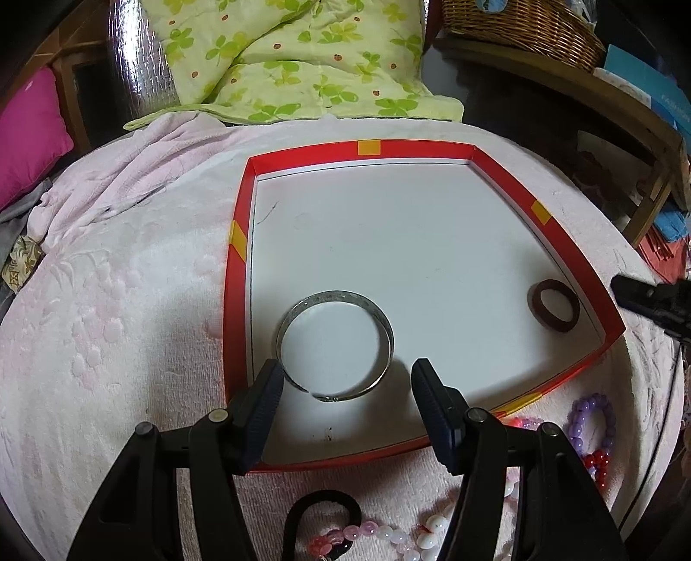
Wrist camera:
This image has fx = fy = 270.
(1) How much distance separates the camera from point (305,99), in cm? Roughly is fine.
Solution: 46
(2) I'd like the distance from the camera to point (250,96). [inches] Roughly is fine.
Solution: 18
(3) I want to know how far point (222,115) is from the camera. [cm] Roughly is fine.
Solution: 40
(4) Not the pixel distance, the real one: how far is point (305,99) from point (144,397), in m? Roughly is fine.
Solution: 0.61
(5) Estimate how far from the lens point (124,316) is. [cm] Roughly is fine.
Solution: 15
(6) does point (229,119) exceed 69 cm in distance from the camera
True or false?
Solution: False.
